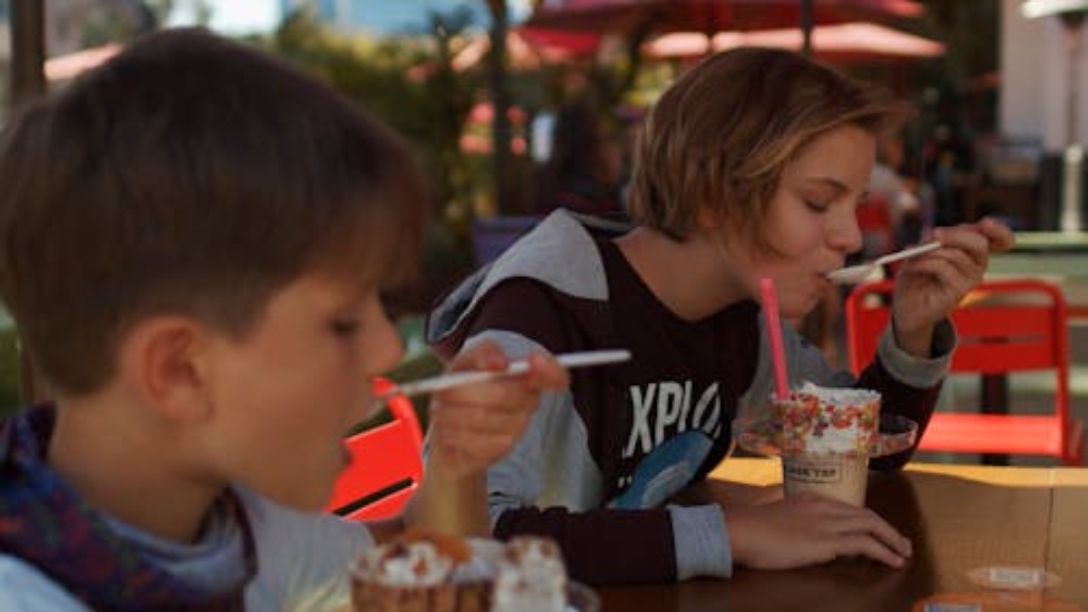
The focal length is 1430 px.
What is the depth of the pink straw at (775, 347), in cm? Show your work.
Endpoints: (767, 278), (783, 401)
Real size ≈ 14.7 cm
Size in pixels = sqrt((783 - 767)^2 + (401 - 278)^2) = 124 px
Depth = focal length * real size / size in pixels = 1430 * 14.7 / 124 = 169.5 cm
